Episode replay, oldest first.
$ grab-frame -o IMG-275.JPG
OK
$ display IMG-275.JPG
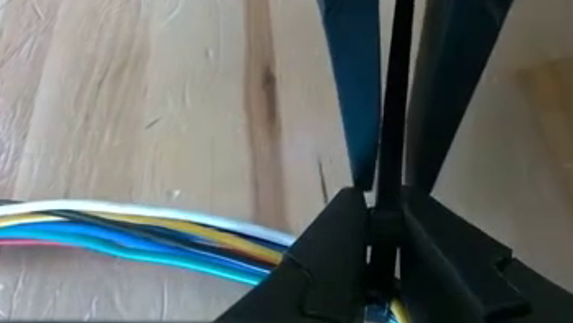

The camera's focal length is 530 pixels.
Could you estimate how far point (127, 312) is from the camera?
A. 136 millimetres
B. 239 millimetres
A. 136 millimetres
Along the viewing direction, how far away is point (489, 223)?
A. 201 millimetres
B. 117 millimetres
B. 117 millimetres
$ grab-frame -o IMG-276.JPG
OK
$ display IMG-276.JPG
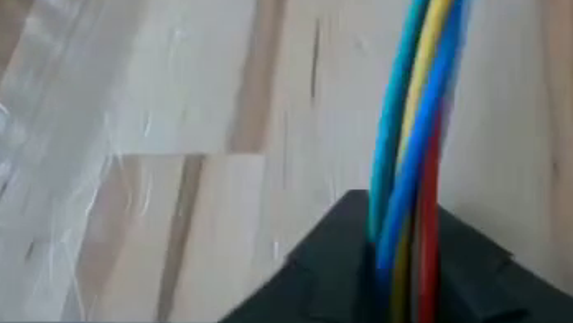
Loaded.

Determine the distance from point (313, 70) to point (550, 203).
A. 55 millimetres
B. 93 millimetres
A. 55 millimetres
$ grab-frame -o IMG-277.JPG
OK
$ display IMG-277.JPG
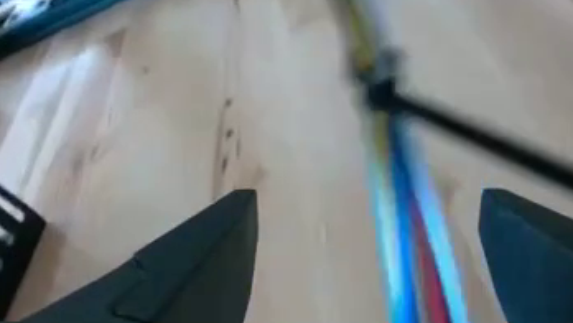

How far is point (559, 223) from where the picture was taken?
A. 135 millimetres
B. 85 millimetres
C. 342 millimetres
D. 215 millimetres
B. 85 millimetres
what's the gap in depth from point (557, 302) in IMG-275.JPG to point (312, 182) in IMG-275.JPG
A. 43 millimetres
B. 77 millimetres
B. 77 millimetres
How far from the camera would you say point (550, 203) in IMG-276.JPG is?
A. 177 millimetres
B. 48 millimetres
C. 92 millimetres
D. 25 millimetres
C. 92 millimetres
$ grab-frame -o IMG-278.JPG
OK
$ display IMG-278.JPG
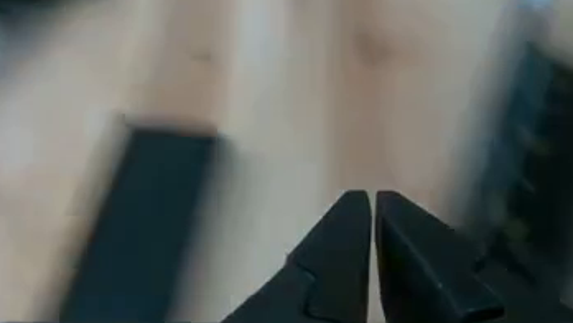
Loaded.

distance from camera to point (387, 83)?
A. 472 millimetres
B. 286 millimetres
B. 286 millimetres
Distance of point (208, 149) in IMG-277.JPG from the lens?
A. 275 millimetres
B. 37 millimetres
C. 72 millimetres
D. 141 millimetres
A. 275 millimetres
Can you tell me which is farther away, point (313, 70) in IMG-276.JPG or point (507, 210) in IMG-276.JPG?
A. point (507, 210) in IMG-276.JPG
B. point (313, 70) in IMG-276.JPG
B. point (313, 70) in IMG-276.JPG
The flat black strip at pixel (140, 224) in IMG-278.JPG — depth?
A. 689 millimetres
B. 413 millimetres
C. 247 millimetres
C. 247 millimetres
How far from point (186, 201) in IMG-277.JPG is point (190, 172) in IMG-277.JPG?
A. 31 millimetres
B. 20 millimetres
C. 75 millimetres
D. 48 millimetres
B. 20 millimetres
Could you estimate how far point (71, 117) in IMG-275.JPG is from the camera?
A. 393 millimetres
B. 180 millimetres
B. 180 millimetres
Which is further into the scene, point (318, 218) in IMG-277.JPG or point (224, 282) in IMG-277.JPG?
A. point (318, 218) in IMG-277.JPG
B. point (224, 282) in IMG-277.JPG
A. point (318, 218) in IMG-277.JPG
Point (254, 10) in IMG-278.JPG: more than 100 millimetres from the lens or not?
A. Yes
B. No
A. Yes
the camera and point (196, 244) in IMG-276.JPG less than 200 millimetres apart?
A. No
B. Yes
B. Yes
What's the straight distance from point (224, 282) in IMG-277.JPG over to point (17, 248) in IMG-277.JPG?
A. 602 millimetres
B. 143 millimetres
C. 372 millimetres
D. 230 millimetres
D. 230 millimetres
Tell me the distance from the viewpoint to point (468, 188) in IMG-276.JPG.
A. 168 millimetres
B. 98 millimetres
B. 98 millimetres
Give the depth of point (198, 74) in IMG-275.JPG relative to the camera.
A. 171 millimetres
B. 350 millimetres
A. 171 millimetres
